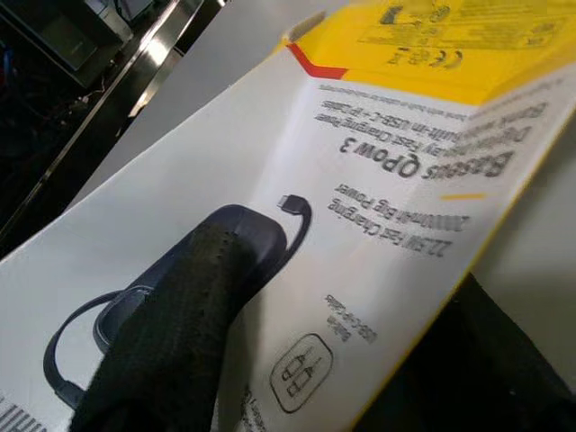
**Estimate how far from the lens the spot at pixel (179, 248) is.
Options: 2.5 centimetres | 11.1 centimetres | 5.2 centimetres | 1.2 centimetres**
11.1 centimetres

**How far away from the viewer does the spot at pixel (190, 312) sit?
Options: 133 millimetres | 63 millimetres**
63 millimetres

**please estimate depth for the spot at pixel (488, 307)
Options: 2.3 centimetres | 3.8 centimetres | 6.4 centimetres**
6.4 centimetres

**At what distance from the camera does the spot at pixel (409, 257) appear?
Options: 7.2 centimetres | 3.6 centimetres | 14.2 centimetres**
7.2 centimetres

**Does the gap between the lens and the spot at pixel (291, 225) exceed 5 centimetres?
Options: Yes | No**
Yes

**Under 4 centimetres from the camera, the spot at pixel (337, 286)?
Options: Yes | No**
No

